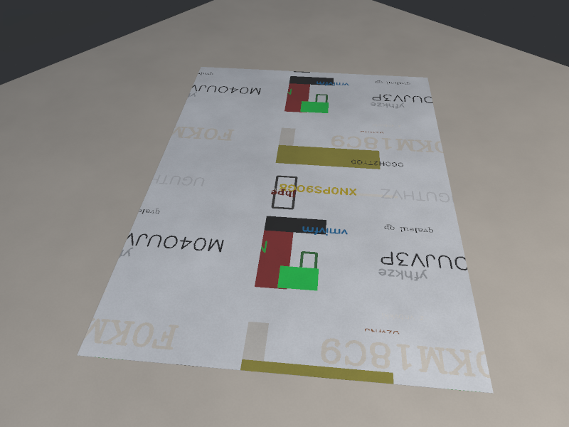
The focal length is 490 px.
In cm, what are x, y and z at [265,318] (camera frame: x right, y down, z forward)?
(-1.0, 5.7, 26.7)

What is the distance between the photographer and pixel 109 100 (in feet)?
1.37

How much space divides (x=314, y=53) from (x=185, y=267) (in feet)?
0.91

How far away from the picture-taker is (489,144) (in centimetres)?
37.6

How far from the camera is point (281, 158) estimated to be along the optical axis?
0.36 m

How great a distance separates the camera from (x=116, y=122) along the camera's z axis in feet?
1.30

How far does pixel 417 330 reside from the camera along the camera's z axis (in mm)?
262

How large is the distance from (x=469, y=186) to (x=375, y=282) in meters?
0.11

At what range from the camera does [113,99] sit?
420mm

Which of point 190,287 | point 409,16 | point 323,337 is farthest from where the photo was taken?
point 409,16

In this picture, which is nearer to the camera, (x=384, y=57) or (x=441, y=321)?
(x=441, y=321)

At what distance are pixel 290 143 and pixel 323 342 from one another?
0.17 meters

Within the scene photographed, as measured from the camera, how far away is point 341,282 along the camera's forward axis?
0.28 meters

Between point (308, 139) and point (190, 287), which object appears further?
point (308, 139)

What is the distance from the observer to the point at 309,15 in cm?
53.8

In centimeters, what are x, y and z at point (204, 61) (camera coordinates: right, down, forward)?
(-7.7, -14.5, 46.6)

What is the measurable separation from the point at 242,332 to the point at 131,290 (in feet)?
0.23

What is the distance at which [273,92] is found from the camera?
1.400 feet

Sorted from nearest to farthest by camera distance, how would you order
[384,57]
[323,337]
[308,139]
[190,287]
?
[323,337], [190,287], [308,139], [384,57]

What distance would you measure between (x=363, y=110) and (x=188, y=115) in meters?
0.14

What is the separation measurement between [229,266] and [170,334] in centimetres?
5.4

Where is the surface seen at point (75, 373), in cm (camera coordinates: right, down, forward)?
(-10.5, 8.1, 24.5)
